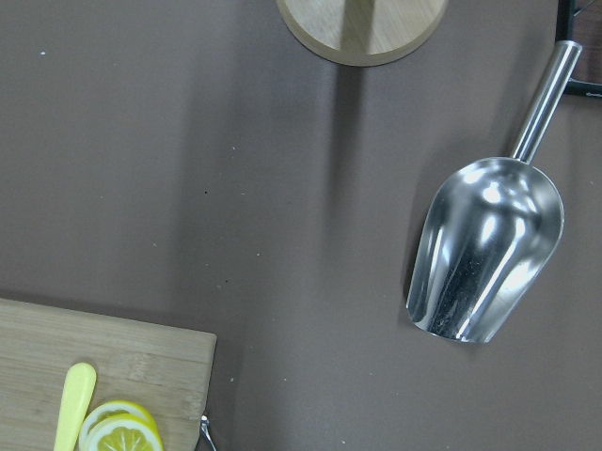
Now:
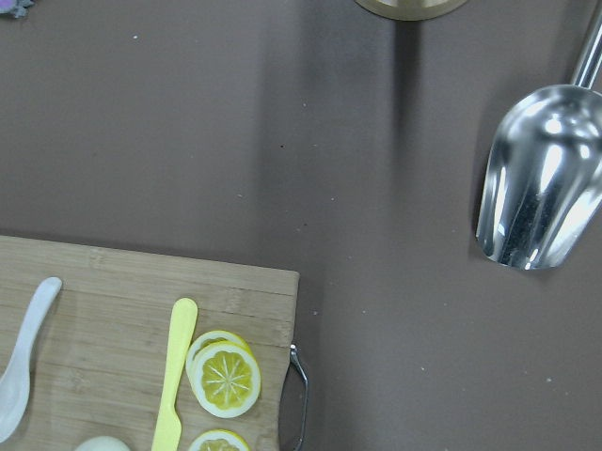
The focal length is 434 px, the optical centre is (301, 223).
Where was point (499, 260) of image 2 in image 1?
[429, 329]
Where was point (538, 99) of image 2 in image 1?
[478, 167]
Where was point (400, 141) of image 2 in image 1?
[334, 196]
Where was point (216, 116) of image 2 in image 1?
[133, 153]
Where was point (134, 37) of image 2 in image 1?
[42, 53]
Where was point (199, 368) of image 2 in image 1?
[94, 445]
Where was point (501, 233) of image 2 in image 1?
[432, 301]
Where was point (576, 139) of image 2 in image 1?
[513, 211]
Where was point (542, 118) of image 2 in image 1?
[481, 186]
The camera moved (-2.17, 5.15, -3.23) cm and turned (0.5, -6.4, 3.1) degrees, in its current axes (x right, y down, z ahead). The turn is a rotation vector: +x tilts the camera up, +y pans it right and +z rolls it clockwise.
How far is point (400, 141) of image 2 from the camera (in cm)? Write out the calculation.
Same point in image 1: (334, 196)
Lens distortion: small
With the camera's turn undone = (334, 196) rotated by (-0.5, 6.4, -3.1) degrees = (382, 196)
Shift in y = 196 − 141 = 55 px
Pixels from centre = 196 − 223 = -27 px
Depth = (focal length × move down − pixels from centre × move ahead) ÷ shift = (434 × 5.15 − (-27) × (-3.23)) ÷ 55 = (2235.1 − 87.21) ÷ 55 = 2147.89 ÷ 55 = 39.1 cm
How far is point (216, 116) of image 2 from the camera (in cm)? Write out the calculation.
Same point in image 1: (133, 153)
Lens distortion: small
With the camera's turn undone = (133, 153) rotated by (-0.5, 6.4, -3.1) degrees = (184, 167)
Shift in y = 167 − 116 = 51 px
Pixels from centre = 167 − 223 = -56 px
Depth = (focal length × move down − pixels from centre × move ahead) ÷ shift = (434 × 5.15 − (-56) × (-3.23)) ÷ 51 = (2235.1 − 180.88) ÷ 51 = 2054.22 ÷ 51 = 40.3 cm
